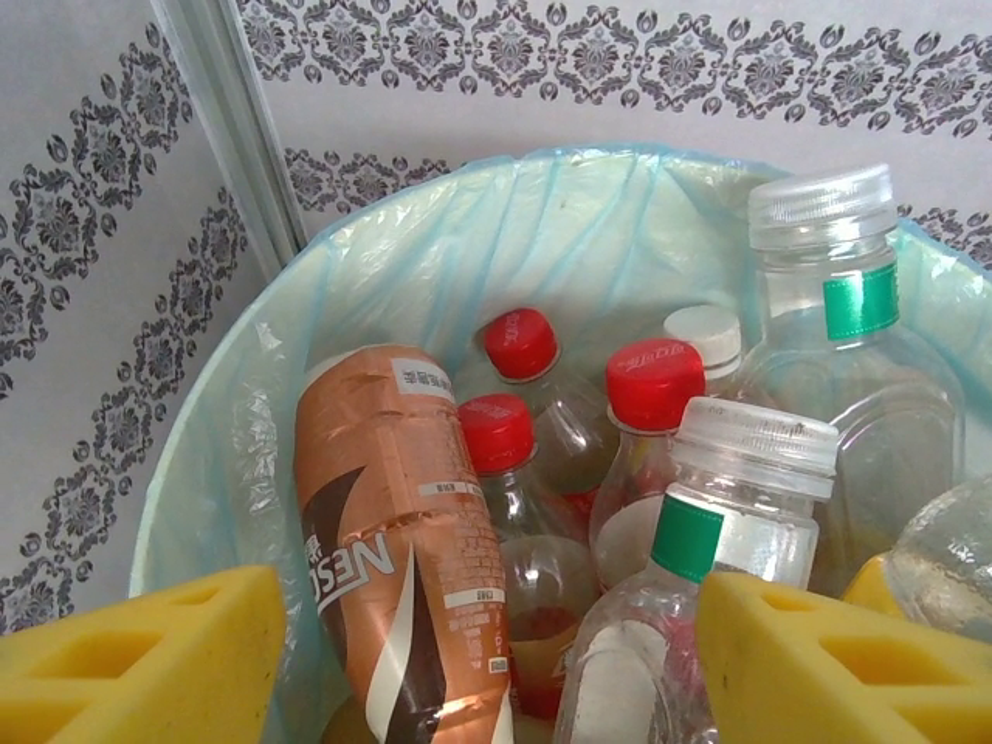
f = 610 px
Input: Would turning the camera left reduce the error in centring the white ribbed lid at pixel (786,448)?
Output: no
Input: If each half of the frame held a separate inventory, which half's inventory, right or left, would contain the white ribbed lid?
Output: right
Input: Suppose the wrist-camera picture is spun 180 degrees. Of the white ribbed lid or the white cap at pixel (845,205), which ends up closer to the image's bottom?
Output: the white cap
